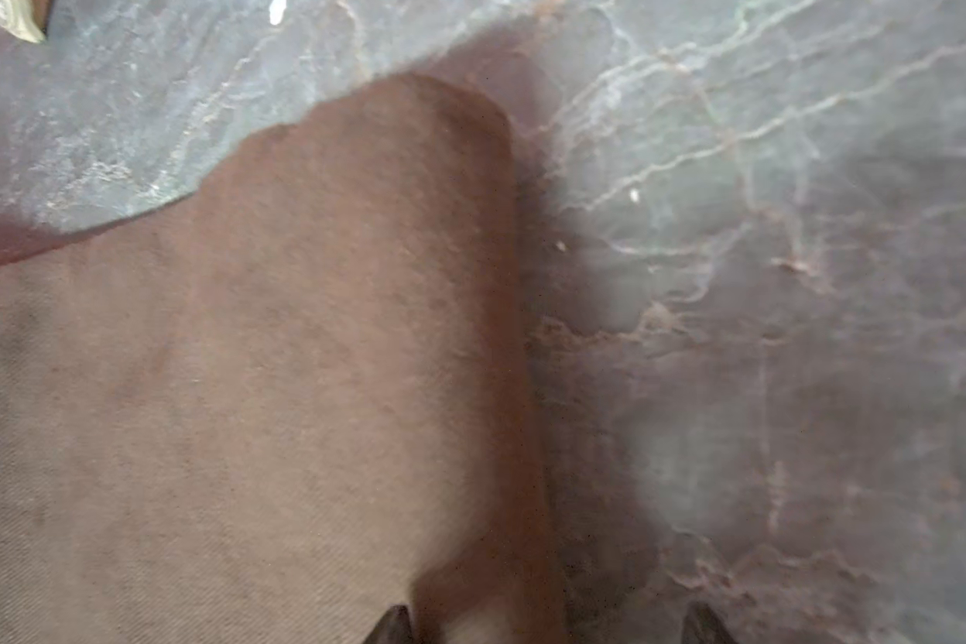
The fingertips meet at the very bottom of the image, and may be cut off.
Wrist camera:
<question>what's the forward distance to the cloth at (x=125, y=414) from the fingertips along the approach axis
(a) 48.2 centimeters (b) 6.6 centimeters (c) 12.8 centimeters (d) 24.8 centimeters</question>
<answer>(b)</answer>
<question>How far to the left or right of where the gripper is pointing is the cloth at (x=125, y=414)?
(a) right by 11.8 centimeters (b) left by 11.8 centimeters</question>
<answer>(b)</answer>
